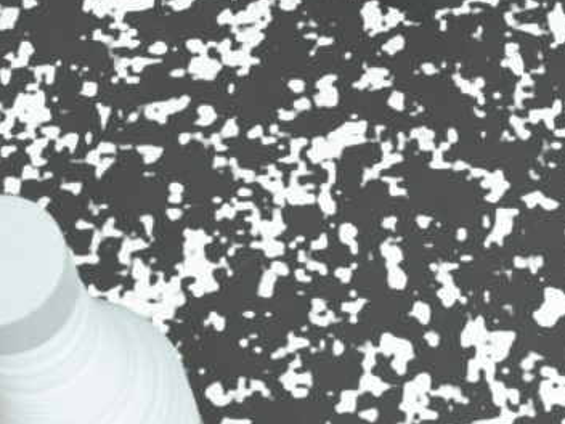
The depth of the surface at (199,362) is 0.59m.
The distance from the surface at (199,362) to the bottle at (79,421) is 0.19m.
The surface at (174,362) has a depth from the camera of 0.43m.
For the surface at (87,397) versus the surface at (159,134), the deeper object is the surface at (159,134).
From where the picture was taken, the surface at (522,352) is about 0.58m away.
